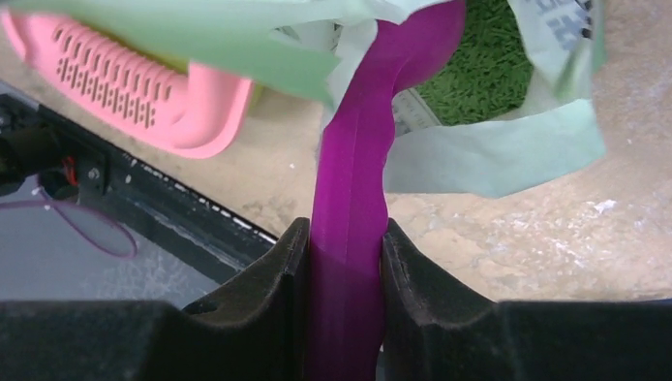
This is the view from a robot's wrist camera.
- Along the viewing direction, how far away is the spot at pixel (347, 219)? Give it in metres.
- around 0.122 m
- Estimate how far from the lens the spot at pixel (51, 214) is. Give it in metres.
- around 0.662 m
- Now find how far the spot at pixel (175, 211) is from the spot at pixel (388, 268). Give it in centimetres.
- around 50.5 cm
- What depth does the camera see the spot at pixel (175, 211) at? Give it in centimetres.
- around 55.2 cm
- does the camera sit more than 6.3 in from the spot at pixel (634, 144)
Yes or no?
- yes
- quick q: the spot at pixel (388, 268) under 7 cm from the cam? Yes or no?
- no
